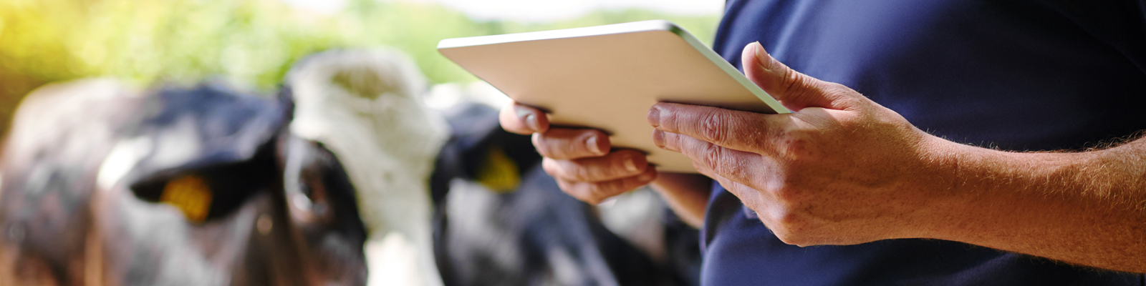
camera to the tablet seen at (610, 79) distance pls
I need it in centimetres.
Looks like 46.3 centimetres.

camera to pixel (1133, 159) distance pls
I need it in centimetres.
Looks like 44.7 centimetres.

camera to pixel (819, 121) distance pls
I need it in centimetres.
Looks like 40.8 centimetres.

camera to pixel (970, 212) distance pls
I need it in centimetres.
Looks like 43.7 centimetres.

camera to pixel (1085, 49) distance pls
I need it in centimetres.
Looks like 47.9 centimetres.

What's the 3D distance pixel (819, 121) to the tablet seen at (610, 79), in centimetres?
Roughly 12.6 centimetres.

